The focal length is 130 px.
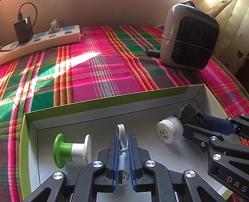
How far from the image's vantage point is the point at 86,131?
13.6cm

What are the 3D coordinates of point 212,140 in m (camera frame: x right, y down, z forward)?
(0.082, 0.036, 0.095)

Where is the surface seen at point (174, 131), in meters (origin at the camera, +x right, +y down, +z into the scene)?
(0.051, 0.031, 0.122)

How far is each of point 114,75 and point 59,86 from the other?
8.9 cm

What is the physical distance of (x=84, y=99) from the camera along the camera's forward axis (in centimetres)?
16.8

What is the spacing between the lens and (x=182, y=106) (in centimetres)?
15.0

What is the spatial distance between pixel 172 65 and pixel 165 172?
21.6 cm

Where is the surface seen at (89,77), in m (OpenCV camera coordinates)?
(-0.055, -0.037, 0.196)

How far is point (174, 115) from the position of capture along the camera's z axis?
16.2cm

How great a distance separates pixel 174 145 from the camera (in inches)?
5.45

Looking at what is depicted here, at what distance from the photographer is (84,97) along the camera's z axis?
170 millimetres

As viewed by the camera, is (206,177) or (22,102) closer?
(206,177)

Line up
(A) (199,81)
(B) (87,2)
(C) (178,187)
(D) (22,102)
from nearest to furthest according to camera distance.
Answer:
(C) (178,187), (D) (22,102), (A) (199,81), (B) (87,2)

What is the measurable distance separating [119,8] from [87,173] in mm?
489

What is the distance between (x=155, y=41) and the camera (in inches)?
13.08

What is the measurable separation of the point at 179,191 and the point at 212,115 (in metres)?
0.14

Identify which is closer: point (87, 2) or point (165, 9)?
point (87, 2)

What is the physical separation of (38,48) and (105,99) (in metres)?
0.26

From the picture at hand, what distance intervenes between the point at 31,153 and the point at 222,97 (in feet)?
1.08

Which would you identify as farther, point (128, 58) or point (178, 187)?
point (128, 58)

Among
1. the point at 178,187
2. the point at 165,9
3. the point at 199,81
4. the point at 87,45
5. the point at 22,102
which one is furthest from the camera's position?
the point at 165,9

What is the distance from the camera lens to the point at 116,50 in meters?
0.27

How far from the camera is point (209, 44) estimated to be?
19.2 cm
